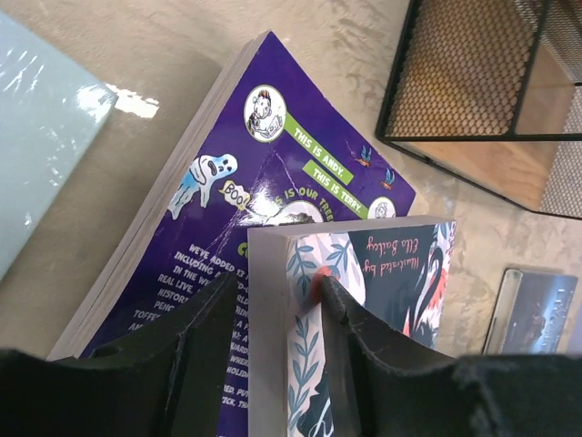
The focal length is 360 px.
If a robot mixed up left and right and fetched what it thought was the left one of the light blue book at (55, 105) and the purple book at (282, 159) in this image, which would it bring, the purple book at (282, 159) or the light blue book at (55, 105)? the purple book
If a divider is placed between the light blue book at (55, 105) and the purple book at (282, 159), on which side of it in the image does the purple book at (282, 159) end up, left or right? right
